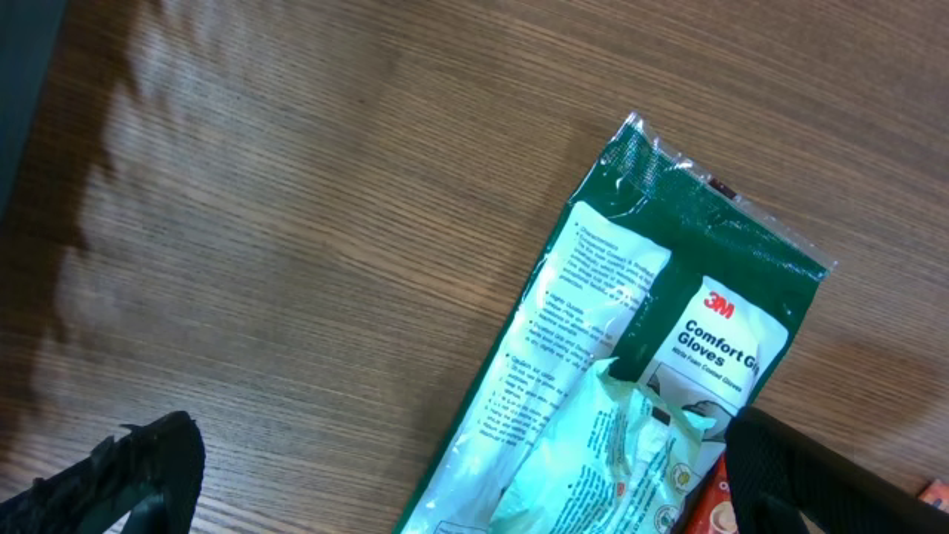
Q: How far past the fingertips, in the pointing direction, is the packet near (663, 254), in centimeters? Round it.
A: The packet near (663, 254): 14 centimeters.
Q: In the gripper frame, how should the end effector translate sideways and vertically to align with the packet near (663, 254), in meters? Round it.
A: Go 0.09 meters to the right and 0.02 meters down.
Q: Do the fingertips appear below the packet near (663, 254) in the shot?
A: Yes.
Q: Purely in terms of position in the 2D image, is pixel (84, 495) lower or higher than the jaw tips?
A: In the 2D image, pixel (84, 495) appears lower than the jaw tips.
